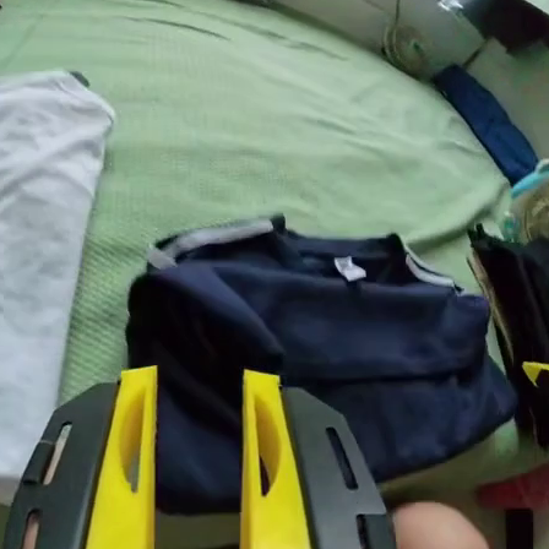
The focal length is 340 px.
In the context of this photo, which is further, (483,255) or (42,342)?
(483,255)

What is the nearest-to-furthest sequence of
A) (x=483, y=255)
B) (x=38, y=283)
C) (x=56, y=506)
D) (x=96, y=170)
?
(x=56, y=506) → (x=38, y=283) → (x=96, y=170) → (x=483, y=255)

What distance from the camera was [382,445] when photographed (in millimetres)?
329

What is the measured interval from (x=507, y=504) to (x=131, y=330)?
145.2 cm

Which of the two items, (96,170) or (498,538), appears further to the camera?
(498,538)

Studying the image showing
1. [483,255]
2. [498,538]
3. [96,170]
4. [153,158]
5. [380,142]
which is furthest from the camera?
[498,538]

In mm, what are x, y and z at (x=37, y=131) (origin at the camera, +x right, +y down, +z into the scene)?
(-204, -150, 267)

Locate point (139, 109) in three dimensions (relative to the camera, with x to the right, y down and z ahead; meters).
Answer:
(-0.168, -0.236, 0.437)

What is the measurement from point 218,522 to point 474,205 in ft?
2.794

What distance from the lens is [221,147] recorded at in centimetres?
45.5

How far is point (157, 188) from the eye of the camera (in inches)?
14.35

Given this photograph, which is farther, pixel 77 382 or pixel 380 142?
pixel 380 142

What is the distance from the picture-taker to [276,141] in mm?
530

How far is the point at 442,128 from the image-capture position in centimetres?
116.2

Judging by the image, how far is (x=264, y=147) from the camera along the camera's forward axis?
50.4 centimetres

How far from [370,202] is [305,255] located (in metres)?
0.228

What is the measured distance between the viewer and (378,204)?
580mm

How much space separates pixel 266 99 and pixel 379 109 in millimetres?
438

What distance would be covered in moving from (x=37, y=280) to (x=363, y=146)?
2.038ft

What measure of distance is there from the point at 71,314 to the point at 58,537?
24.6cm

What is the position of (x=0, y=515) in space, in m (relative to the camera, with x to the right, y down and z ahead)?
(-0.205, 0.167, 0.156)

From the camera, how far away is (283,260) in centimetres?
37.7

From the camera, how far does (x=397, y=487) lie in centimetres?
33.7
